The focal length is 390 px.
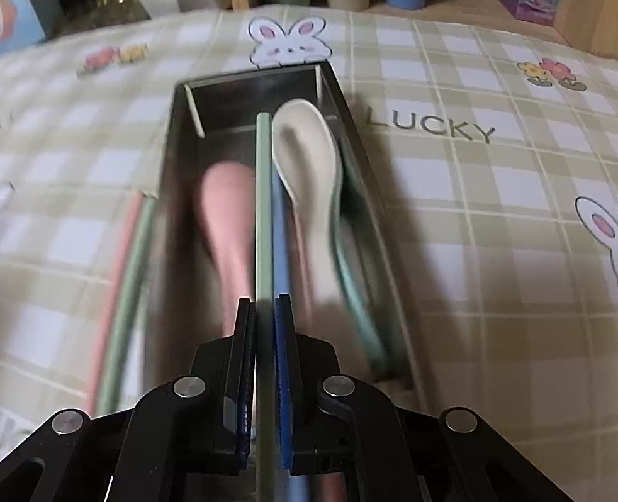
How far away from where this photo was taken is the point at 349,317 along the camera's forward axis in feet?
0.495

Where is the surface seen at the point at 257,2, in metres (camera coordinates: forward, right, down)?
(0.360, -0.050, -0.270)

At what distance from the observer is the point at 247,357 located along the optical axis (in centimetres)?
9.2

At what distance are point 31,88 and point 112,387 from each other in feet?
1.154

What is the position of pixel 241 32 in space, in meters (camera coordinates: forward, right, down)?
(0.326, -0.060, -0.209)

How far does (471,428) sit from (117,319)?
16.4 centimetres

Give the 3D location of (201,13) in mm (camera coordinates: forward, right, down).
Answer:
(352, -111, -256)

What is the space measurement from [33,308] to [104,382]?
2.69 inches

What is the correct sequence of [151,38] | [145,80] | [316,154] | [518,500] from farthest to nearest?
[151,38]
[145,80]
[316,154]
[518,500]

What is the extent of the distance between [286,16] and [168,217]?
283 millimetres

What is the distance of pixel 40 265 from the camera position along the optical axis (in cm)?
19.1

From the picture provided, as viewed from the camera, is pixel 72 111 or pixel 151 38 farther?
pixel 151 38

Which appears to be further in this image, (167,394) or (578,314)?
(578,314)

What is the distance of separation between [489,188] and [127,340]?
0.215 m

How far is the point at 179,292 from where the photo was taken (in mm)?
151

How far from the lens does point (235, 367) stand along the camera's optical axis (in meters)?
0.087

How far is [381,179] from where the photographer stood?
218 millimetres

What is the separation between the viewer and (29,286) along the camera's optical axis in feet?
0.601

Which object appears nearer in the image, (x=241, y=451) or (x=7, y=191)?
(x=241, y=451)

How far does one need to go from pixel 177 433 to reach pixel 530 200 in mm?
223

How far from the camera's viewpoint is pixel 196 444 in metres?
0.067

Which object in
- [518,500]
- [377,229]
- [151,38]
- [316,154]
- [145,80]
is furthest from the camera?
[151,38]

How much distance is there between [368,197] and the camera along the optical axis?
0.158 metres
